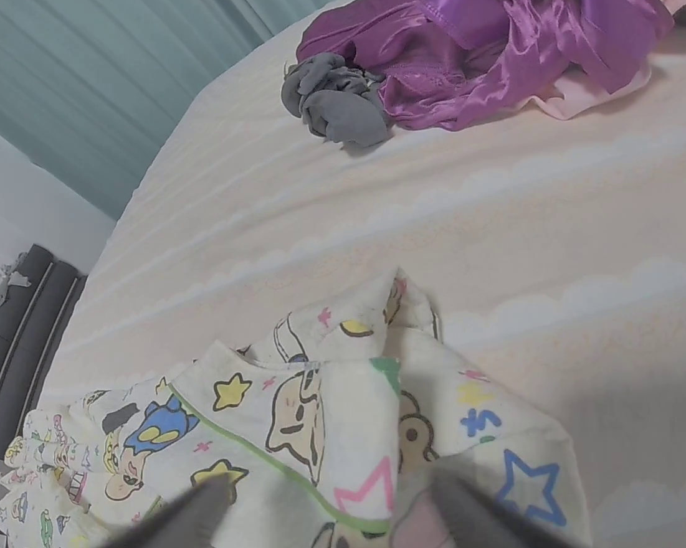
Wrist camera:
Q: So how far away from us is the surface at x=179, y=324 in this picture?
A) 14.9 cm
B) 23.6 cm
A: B
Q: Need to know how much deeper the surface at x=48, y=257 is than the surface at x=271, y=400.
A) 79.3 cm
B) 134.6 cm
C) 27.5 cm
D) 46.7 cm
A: B
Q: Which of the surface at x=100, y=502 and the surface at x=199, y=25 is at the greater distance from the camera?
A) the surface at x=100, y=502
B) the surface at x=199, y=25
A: B
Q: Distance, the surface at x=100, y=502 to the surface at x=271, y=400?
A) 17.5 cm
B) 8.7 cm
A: A
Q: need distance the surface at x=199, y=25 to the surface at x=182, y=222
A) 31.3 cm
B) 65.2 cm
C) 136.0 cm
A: C
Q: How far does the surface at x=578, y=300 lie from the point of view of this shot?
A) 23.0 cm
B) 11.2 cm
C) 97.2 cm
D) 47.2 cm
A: B
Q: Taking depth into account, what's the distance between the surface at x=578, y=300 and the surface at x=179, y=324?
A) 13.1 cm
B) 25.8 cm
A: B
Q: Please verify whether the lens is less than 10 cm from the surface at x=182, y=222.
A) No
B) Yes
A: A
